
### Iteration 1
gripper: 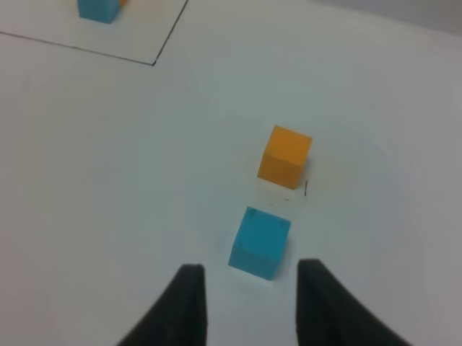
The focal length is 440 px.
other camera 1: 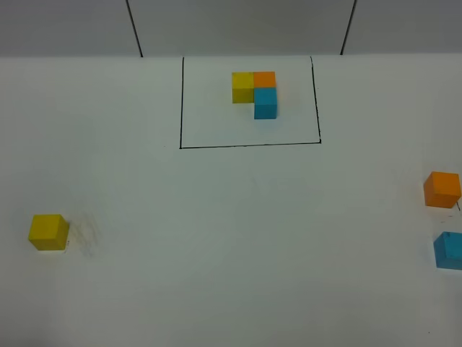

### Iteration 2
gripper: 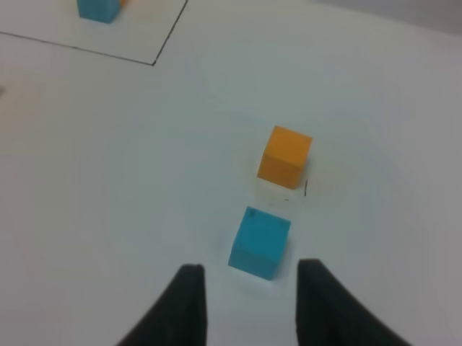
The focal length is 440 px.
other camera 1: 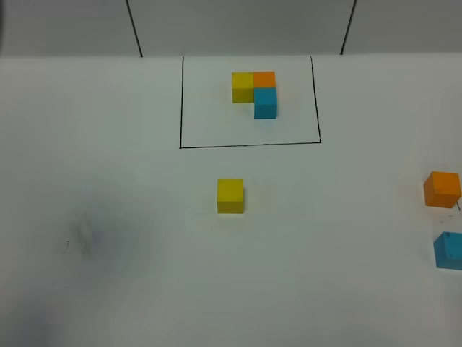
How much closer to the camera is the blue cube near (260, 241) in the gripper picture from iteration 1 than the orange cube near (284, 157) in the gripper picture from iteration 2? 0.057 m
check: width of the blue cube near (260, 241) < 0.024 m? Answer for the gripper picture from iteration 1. no
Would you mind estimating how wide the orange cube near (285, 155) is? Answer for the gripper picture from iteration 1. 0.040 m
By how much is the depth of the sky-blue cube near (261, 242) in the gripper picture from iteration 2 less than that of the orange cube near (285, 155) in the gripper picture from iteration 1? 0.059 m
